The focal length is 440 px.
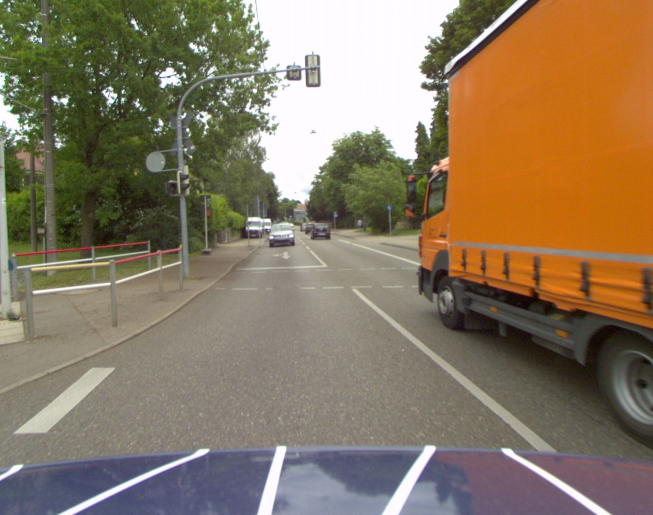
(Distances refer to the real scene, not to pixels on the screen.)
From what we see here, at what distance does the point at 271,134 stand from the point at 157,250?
1005 cm

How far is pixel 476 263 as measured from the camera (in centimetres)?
549

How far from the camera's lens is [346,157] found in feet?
254

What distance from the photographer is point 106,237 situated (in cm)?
2446

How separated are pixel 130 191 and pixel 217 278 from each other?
51.2ft

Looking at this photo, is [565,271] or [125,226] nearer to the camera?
[565,271]

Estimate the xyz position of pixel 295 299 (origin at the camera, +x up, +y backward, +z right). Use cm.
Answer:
(-86, -914, -70)

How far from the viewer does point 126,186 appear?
25.2 metres

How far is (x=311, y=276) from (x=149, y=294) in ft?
15.4

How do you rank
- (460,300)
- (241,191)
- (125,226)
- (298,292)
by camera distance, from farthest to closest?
(241,191) → (125,226) → (298,292) → (460,300)

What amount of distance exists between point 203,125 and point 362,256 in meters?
8.58

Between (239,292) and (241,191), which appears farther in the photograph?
(241,191)

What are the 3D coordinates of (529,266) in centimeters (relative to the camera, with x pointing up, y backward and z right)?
(-7, -414, 177)

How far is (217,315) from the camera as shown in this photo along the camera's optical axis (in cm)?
781

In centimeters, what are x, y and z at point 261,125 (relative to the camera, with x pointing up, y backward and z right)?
(508, -1647, -257)

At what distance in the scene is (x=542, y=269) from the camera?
3.96m

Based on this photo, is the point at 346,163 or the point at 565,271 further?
the point at 346,163

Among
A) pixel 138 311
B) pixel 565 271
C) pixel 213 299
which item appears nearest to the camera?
pixel 565 271

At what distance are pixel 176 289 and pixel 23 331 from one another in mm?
4593

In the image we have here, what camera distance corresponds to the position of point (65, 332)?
6446mm

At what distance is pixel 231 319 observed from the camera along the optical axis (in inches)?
297

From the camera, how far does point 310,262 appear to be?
56.6ft

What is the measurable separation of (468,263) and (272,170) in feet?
174
